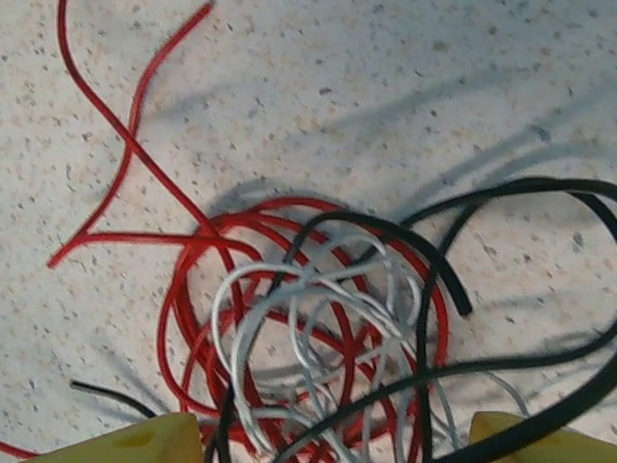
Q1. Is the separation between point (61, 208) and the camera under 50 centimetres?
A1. Yes.

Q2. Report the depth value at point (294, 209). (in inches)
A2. 7.2 inches.

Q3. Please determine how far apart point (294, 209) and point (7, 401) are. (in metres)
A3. 0.184 metres.

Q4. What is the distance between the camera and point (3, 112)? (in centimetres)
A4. 24.5 centimetres.

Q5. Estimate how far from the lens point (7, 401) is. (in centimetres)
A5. 25.6 centimetres.

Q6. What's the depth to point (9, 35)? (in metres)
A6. 0.240 metres.

